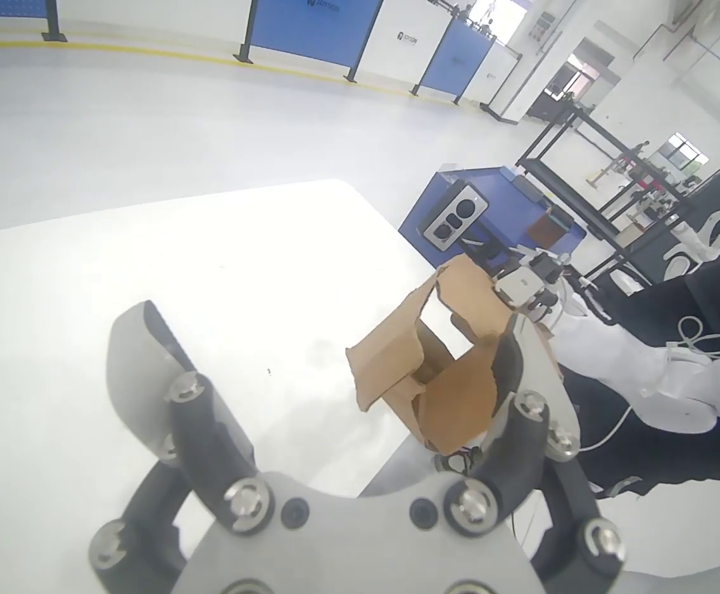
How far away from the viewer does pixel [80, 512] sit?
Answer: approx. 27.0 centimeters
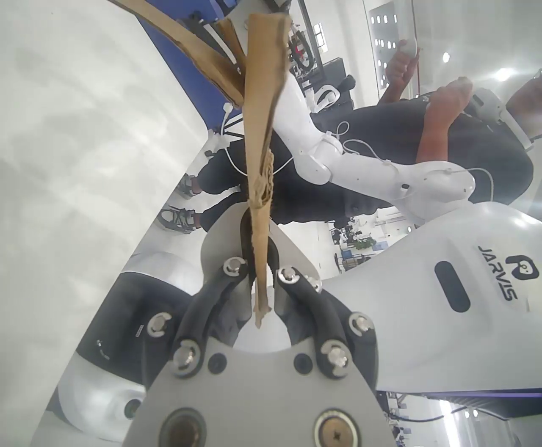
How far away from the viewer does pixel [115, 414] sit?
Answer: approx. 47.0 centimeters
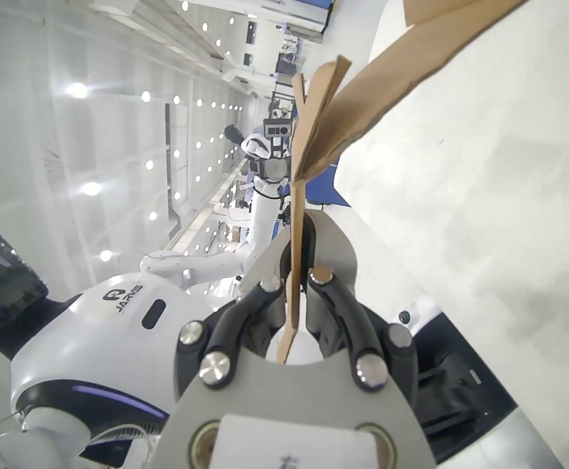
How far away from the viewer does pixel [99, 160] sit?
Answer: approx. 382.6 centimeters
